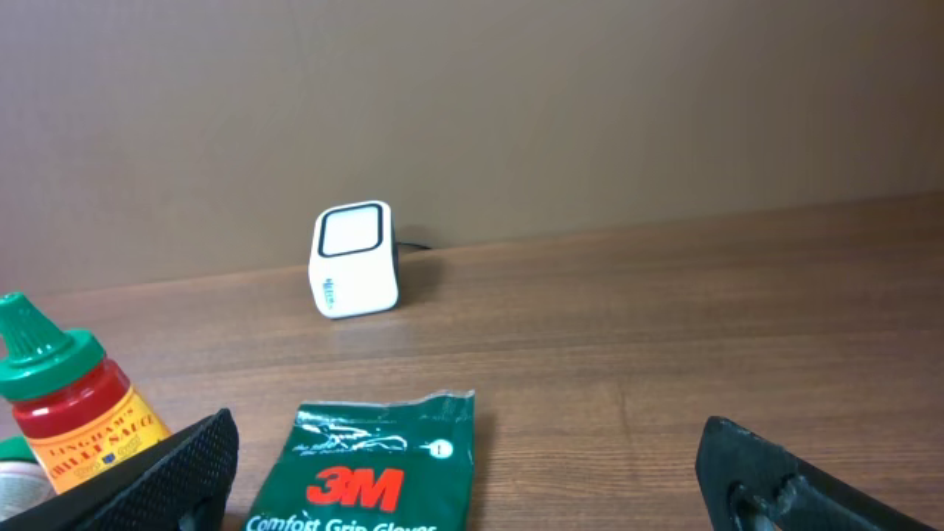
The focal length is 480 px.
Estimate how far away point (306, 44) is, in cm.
53.9
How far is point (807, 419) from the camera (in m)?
0.30
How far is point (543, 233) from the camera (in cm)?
62.9
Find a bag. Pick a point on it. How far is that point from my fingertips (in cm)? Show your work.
Where the fingertips would meet: at (466, 439), depth ≈ 9.5 cm
Bag: at (375, 465), depth ≈ 30.8 cm
Ahead = object depth - fingertip depth = 30.8 - 9.5 = 21.3 cm
Right of the fingertips ≈ -5.9 cm
Down from the fingertips ≈ 9.5 cm
Straight-line distance = √(ahead² + right² + down²) = √(21.3² + (-5.9)² + 9.5²) = 24.1 cm
